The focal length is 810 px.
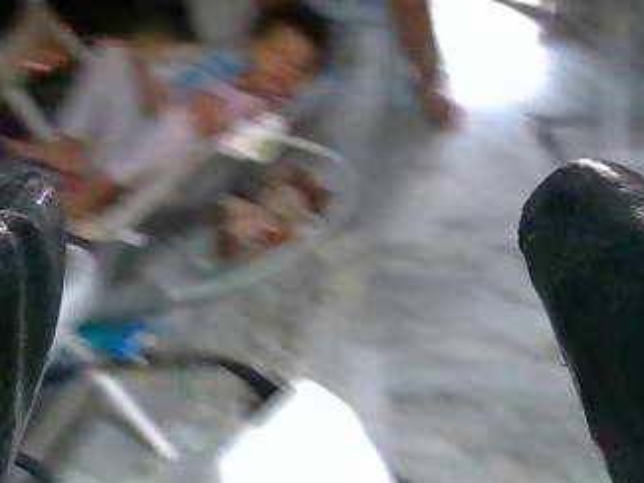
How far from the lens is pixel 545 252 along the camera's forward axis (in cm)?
10.2

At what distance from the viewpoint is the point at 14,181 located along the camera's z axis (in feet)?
0.30

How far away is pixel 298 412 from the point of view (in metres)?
0.32

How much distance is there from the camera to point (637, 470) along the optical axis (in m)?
0.09

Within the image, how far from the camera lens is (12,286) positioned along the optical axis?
0.08 metres

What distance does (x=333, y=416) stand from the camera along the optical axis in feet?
1.05

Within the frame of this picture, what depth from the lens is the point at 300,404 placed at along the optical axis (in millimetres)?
322

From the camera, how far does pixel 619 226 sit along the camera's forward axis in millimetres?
87

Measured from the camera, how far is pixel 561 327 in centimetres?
10.0
